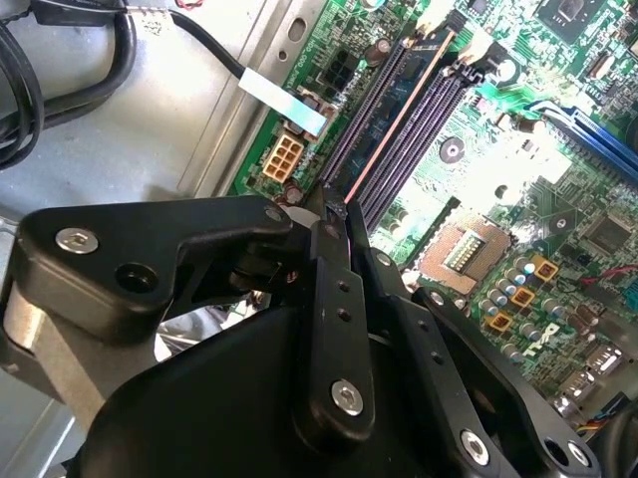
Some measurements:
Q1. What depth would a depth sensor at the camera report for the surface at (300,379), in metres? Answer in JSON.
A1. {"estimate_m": 0.068}

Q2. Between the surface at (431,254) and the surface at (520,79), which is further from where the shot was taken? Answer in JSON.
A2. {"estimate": "surface at (431,254)"}

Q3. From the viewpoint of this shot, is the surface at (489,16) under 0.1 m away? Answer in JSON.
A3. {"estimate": false}

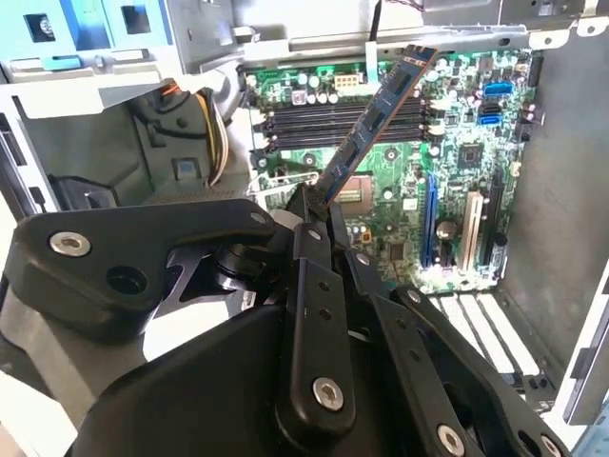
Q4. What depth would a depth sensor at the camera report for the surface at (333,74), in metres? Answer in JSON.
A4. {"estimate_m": 0.311}

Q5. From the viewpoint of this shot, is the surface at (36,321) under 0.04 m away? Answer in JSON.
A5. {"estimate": false}

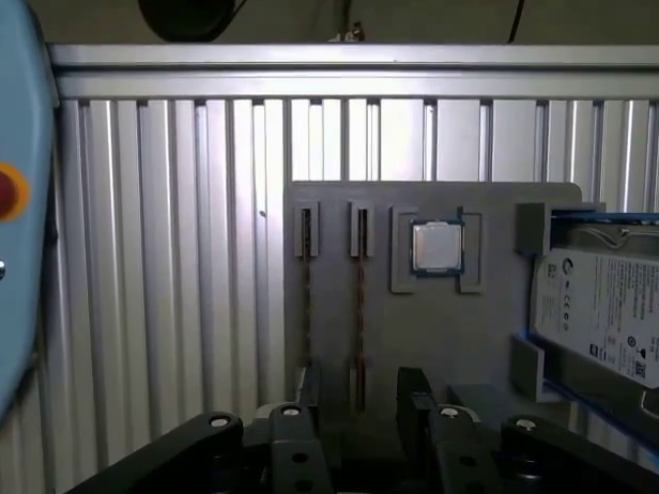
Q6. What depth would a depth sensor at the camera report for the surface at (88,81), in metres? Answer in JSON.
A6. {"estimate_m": 0.287}

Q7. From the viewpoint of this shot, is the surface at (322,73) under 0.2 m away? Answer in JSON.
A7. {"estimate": false}

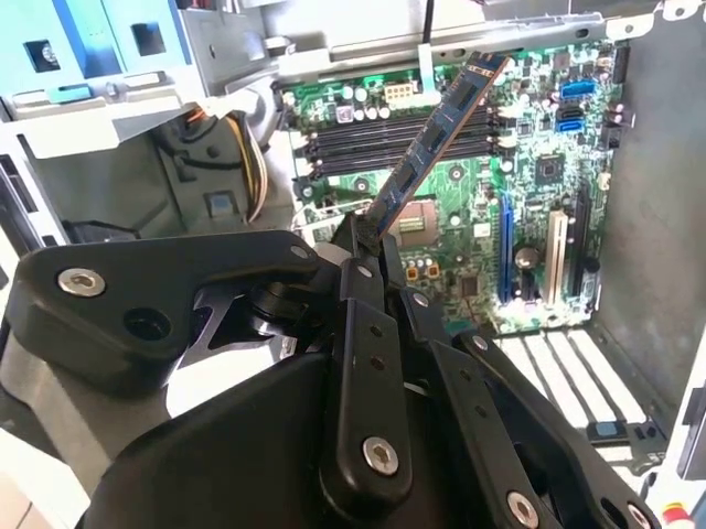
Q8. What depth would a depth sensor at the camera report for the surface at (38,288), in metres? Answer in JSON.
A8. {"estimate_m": 0.064}

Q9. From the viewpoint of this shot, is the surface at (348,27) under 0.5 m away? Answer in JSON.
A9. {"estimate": true}

